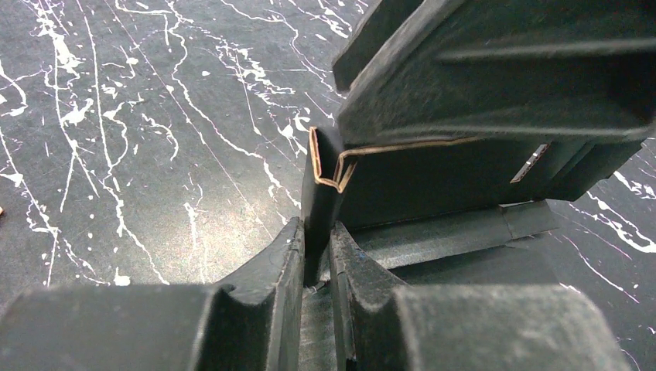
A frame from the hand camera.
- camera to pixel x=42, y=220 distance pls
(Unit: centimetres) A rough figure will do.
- 16 cm.
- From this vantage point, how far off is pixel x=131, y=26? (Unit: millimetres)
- 242 mm.
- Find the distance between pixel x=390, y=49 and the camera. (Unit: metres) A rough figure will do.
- 0.09 m.
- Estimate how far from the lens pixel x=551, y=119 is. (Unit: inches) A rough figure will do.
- 4 in.
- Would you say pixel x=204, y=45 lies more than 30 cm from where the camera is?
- No.
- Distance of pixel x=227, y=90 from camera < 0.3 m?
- Yes.
